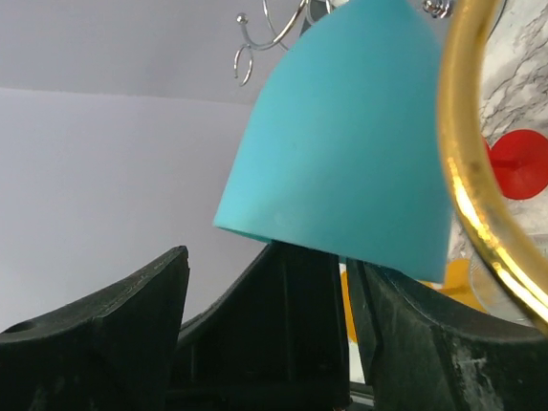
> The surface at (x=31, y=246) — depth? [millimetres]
~767 millimetres
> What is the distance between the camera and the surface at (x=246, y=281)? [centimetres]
~16.2 centimetres
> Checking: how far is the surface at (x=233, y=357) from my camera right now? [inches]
~6.1 inches
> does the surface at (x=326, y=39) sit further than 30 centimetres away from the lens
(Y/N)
N
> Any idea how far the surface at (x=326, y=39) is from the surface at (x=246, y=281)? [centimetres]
~10.0 centimetres
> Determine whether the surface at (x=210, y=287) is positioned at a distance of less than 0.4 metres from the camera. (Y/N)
N
